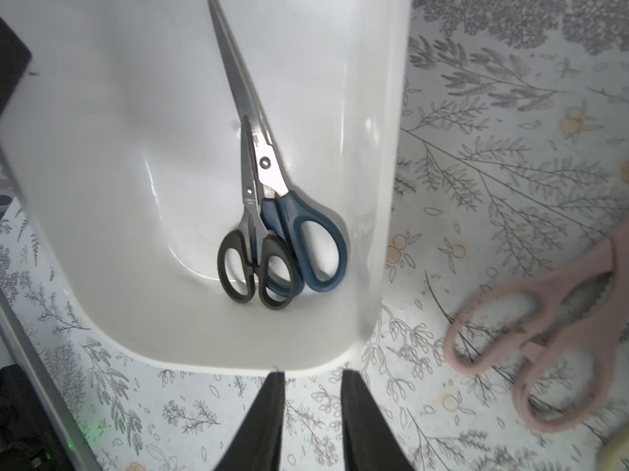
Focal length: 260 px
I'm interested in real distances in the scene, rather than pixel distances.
Between the spot at (448, 375) and the spot at (223, 112), how far is it?
=> ~20.5 cm
Between the spot at (207, 406) and the spot at (494, 406), how far is it?
=> ~20.5 cm
Between the spot at (471, 41) and the spot at (512, 277), how far is it?
=> ~15.4 cm
The spot at (471, 41): more than 30 cm from the lens or not? Answer yes or no.
=> No
How far away from the viewer does the spot at (460, 454) sit?
=> ~16.3 cm
